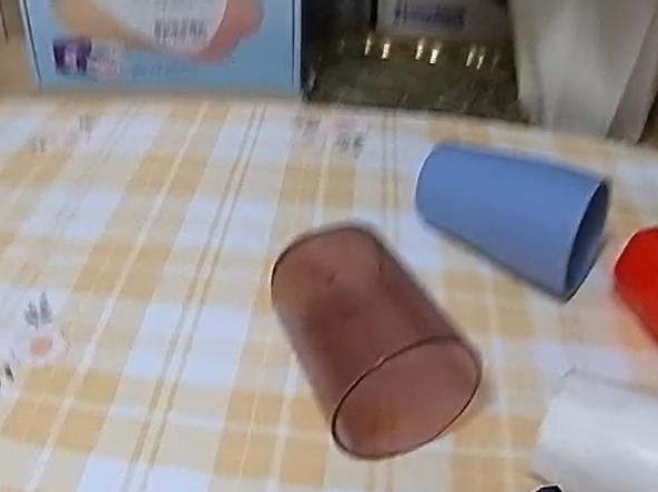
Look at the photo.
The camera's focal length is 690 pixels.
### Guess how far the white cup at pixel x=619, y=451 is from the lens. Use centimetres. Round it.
23 cm

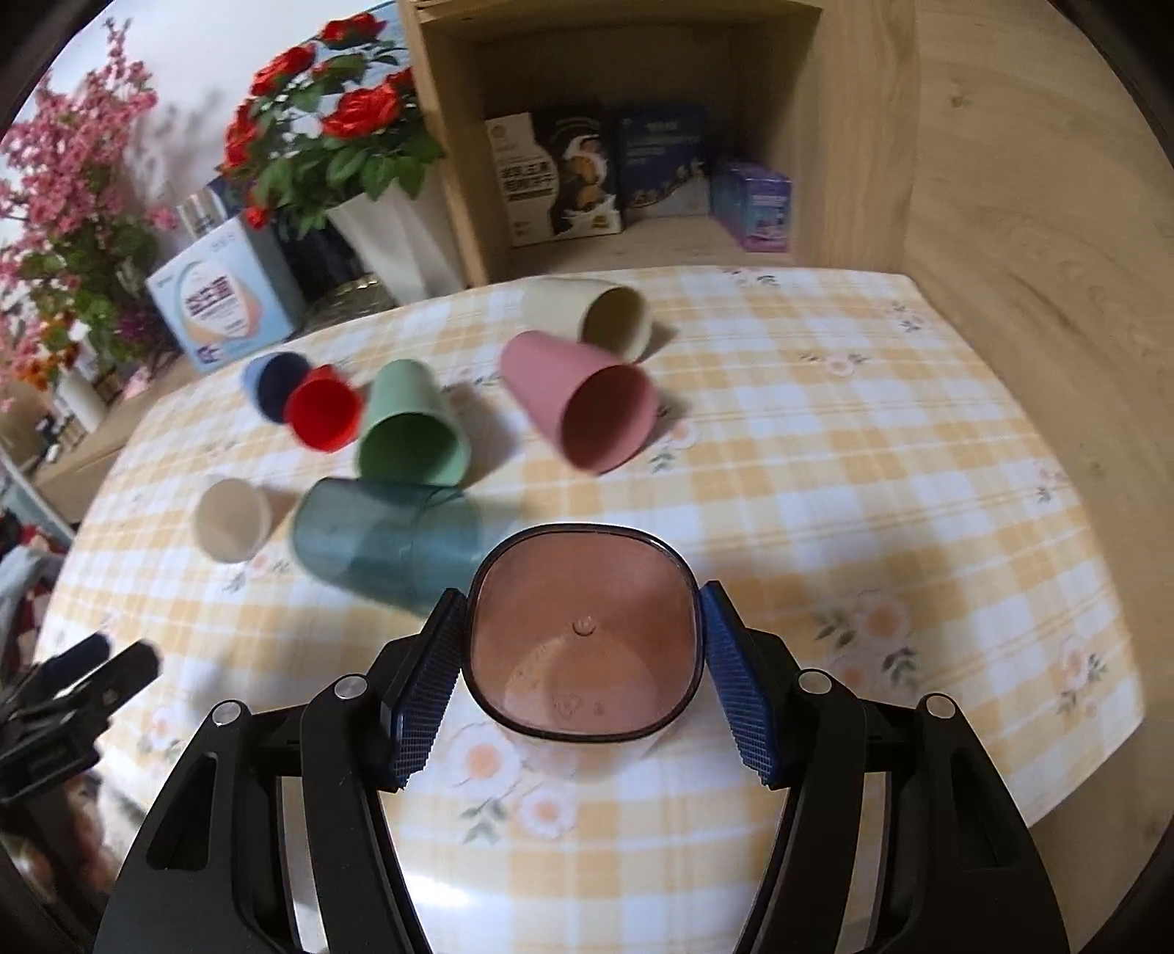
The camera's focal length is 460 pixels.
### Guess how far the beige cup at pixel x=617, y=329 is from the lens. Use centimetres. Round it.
35 cm

